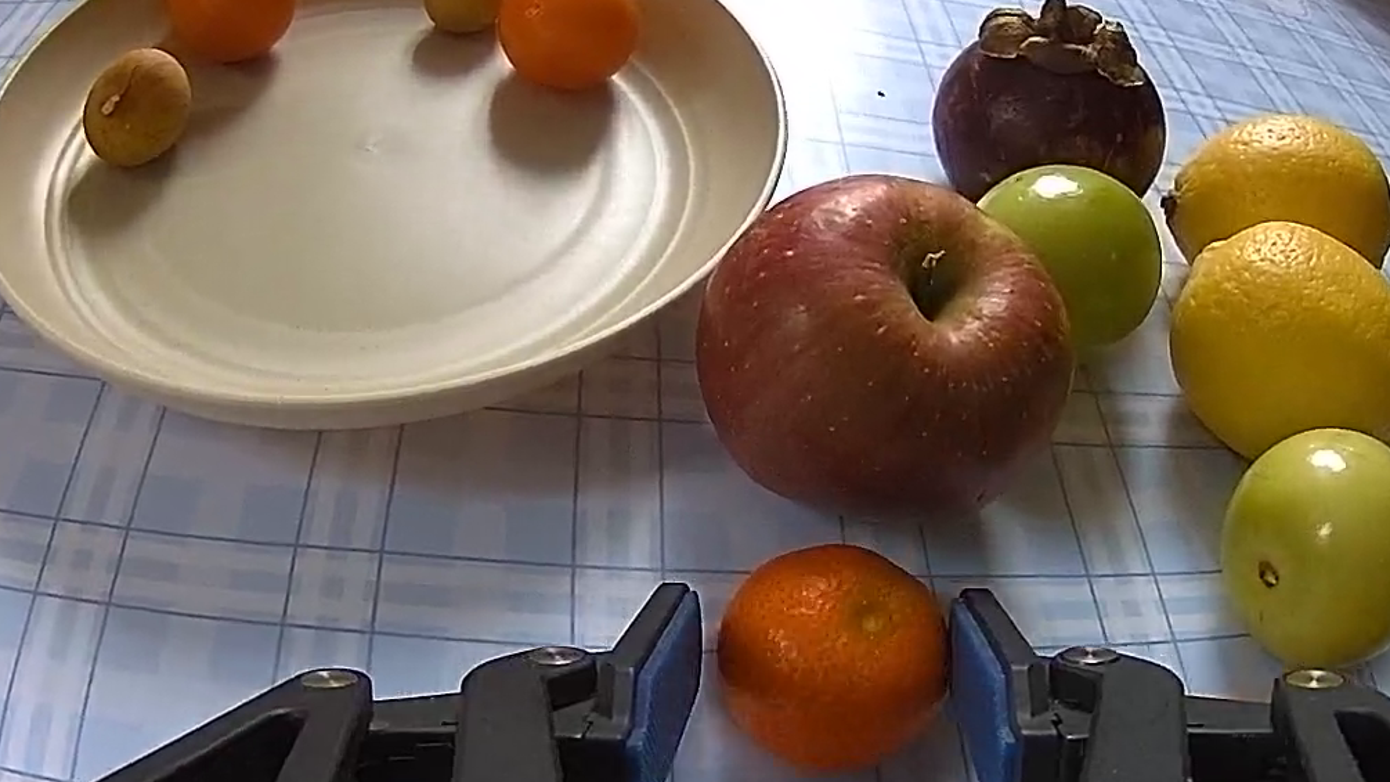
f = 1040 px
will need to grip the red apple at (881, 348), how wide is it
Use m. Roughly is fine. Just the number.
0.06
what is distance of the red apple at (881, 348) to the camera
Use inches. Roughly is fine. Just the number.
6
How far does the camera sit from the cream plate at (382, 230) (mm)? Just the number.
217
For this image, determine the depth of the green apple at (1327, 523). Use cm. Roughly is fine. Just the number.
18
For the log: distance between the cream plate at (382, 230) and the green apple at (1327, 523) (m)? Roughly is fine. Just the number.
0.21
